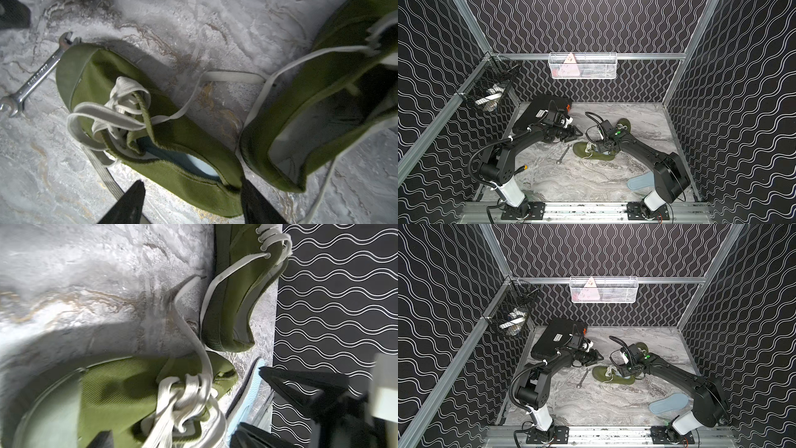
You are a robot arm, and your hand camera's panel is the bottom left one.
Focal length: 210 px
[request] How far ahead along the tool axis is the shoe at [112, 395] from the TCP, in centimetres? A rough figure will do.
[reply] approximately 6 centimetres
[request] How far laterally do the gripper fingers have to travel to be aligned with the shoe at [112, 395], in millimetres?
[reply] left 47 millimetres
